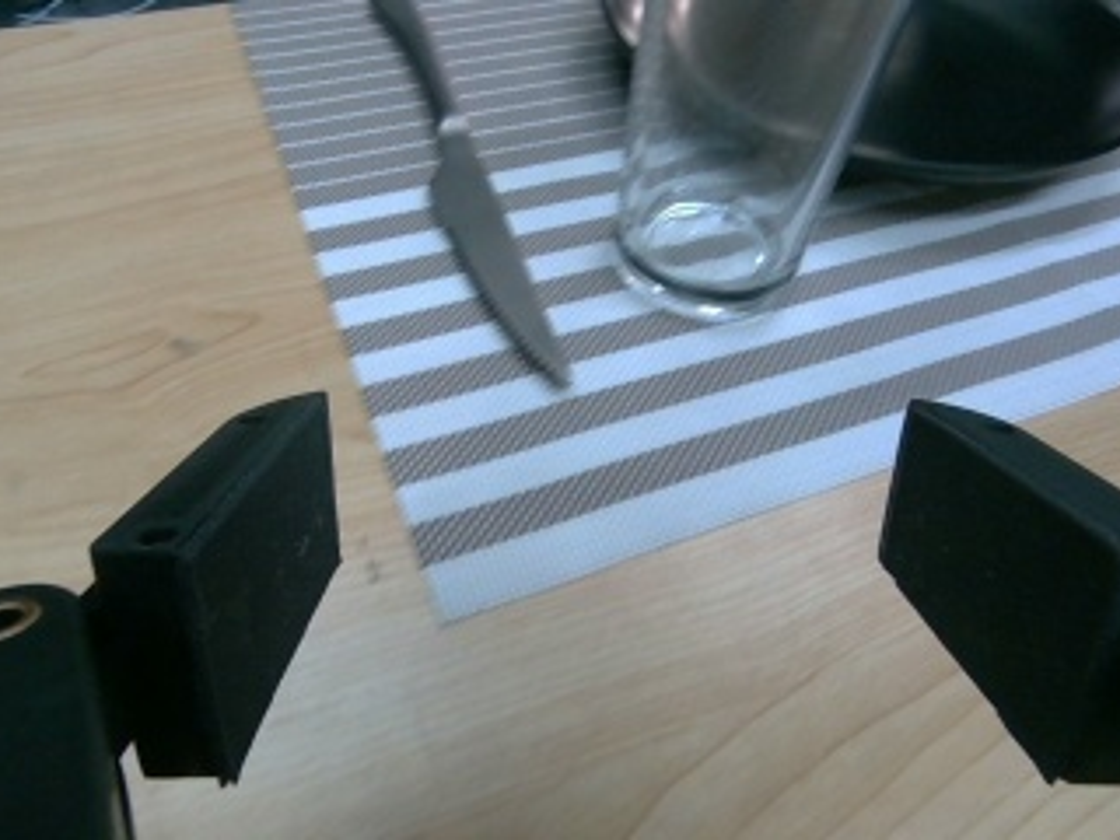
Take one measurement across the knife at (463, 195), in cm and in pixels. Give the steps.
True size ≈ 2.1 cm
Endpoints: (431, 209), (489, 185)
Size in the image = √((489 − 431)² + (209 − 185)²) = 63 px
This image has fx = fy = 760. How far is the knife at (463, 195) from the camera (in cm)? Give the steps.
Distance from the camera = focal length × true size / size in the image = 760 × 2.1 / 63 = 25.3 cm
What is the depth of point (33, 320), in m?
0.216
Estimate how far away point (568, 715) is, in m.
0.157
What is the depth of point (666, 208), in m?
0.206
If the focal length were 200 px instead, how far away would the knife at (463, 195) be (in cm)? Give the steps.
Distance from the camera = focal length × true size / size in the image = 200 × 2.1 / 63 = 6.7 cm
